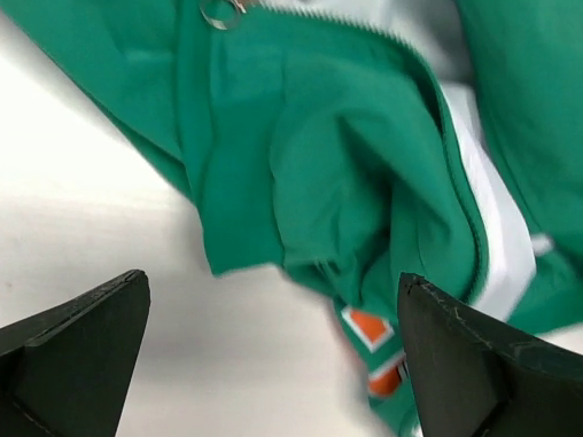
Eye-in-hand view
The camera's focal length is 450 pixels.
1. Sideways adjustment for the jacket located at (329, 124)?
right: 2.5 cm
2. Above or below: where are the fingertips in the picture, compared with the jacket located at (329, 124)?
below
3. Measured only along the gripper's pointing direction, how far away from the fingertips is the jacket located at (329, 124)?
9.4 cm
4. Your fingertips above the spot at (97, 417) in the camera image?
yes
